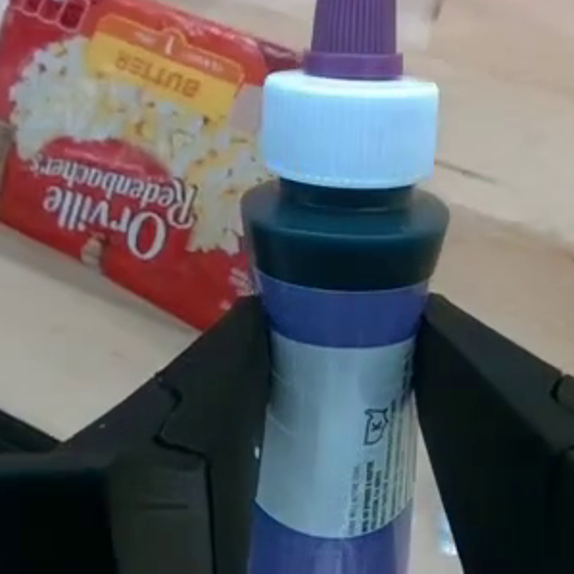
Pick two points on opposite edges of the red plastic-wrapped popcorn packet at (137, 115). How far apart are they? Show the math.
Real size ≈ 9.7 cm
Edges: (80, 258), (180, 10)
Size in pixels = sqrt((180 - 80)^2 + (258 - 10)^2) = 267 px
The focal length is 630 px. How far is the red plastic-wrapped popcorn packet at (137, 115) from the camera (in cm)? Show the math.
Depth = focal length * real size / size in pixels = 630 * 9.7 / 267 = 22.9 cm
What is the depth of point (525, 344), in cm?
20.1
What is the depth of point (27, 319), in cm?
26.2
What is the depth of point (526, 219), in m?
0.201
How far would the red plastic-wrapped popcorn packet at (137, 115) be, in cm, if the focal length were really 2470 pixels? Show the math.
Depth = focal length * real size / size in pixels = 2470 * 9.7 / 267 = 89.7 cm
